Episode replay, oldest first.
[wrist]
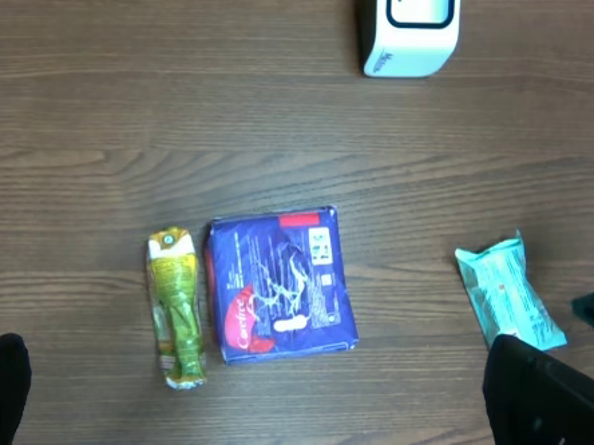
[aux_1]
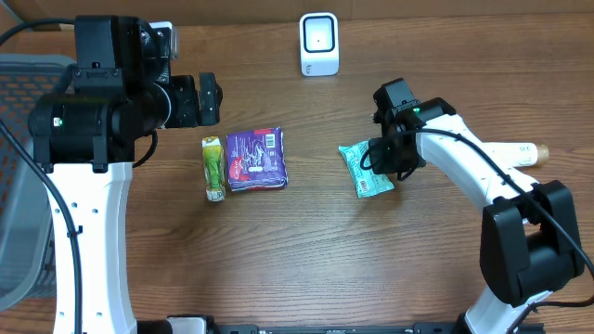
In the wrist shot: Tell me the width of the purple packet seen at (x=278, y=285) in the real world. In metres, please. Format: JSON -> {"answer_m": 0.123}
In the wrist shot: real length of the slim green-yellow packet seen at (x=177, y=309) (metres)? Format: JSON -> {"answer_m": 0.138}
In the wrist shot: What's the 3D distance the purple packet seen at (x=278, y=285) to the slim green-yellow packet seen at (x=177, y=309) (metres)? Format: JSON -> {"answer_m": 0.090}
